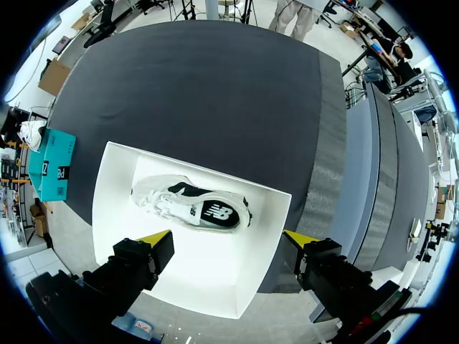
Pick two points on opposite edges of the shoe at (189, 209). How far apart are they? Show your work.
Physical span: about 8.4 cm
Edges: (184, 225), (197, 187)
Apparent span = sqrt((197 - 184)^2 + (225 - 187)^2) = 40 px
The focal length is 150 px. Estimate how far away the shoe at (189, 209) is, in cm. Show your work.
Distance = focal length * physical span / apparent span = 150 * 8.4 / 40 = 31.5 cm
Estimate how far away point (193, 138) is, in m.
0.383
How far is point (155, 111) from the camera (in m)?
0.385
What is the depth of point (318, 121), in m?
0.390
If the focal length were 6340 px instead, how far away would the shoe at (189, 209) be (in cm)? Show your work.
Distance = focal length * physical span / apparent span = 6340 * 8.4 / 40 = 1331.4 cm
